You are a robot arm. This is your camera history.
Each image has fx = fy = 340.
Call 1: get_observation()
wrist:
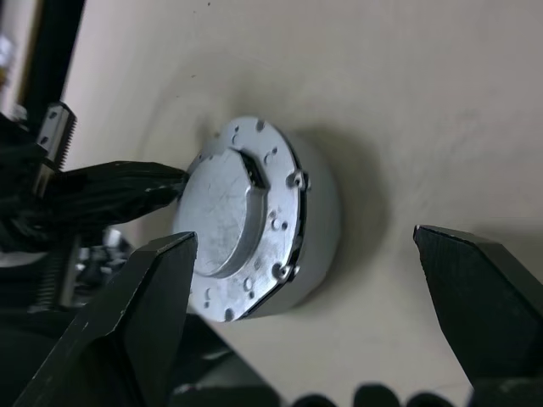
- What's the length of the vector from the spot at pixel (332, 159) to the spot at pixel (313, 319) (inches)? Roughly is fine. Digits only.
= 3
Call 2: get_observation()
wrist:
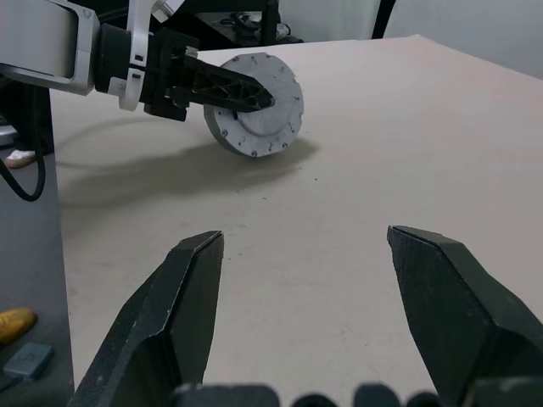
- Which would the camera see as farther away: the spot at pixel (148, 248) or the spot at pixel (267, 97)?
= spot at pixel (267, 97)
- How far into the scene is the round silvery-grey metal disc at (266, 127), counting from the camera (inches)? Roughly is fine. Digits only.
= 11
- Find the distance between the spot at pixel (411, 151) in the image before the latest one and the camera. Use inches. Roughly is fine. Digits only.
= 5
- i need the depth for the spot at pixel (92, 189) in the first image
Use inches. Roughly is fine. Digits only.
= 7
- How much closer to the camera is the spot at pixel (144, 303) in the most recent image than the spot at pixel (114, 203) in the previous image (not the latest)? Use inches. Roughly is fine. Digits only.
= 4
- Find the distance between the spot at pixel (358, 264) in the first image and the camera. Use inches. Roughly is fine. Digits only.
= 6
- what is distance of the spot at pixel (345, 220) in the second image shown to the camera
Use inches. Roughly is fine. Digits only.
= 10
